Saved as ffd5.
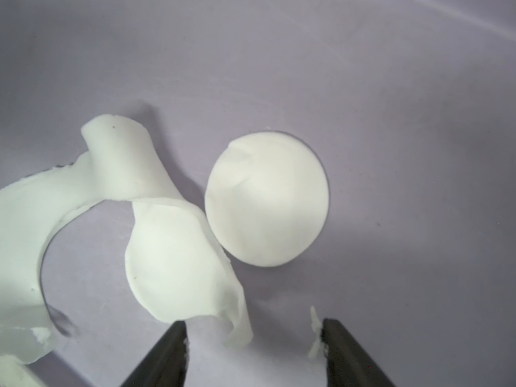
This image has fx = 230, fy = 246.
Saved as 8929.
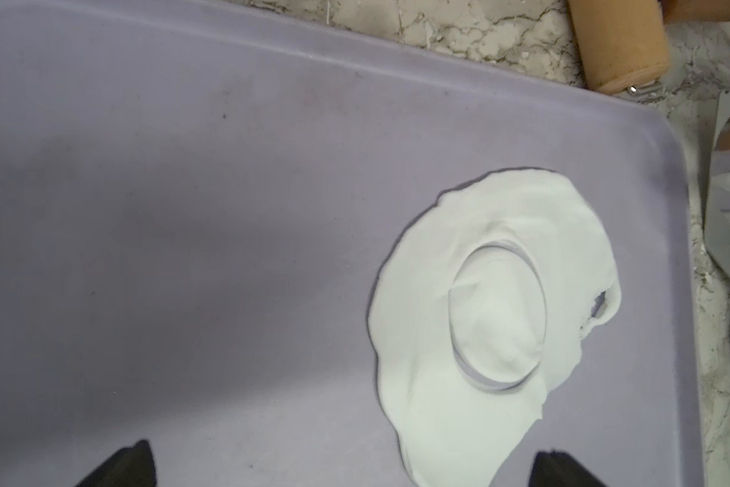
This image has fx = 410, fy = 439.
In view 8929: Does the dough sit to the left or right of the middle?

right

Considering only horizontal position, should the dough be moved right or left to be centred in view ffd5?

right

